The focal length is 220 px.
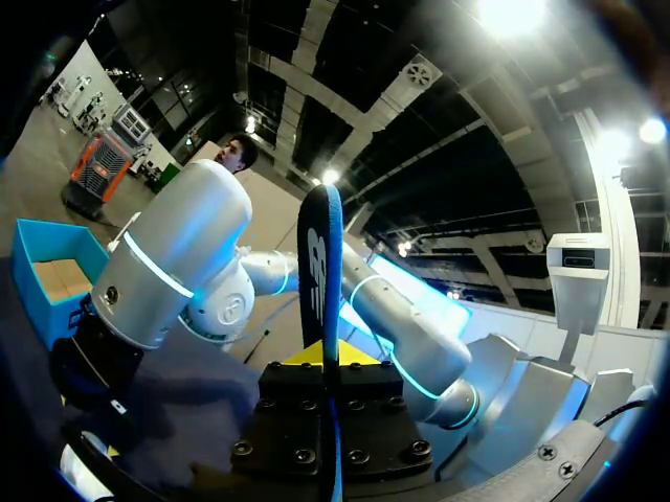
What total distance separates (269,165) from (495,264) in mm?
10243

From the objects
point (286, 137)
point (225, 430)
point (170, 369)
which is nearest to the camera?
point (225, 430)

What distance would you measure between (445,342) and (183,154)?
380.51 inches

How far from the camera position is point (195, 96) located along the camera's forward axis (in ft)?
17.670

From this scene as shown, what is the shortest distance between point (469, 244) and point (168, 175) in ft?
37.275

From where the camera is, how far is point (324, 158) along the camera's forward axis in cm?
796.1

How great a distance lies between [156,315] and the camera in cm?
13.9

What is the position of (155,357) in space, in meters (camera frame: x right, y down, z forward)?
(-0.550, 0.313, 0.465)

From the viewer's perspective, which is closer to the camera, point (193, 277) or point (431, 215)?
point (193, 277)

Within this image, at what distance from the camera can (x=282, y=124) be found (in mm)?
7320

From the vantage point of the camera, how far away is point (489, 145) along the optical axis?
4.161 metres

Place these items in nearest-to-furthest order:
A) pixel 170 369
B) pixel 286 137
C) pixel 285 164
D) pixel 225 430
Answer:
pixel 225 430
pixel 170 369
pixel 286 137
pixel 285 164

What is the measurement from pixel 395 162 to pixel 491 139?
327.1 cm

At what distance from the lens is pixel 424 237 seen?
831.0 centimetres

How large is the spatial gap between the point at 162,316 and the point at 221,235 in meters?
0.092

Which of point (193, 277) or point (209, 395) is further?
point (209, 395)

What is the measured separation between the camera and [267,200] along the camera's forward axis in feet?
7.159

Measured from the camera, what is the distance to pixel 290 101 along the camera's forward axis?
6153mm

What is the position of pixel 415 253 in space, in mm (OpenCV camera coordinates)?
(3599, -116, 9287)

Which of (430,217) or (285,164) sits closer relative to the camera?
(430,217)

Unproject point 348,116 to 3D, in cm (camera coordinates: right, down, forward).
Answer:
(45.4, -426.0, 578.1)

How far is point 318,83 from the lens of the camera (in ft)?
16.643

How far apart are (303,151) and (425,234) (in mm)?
5911
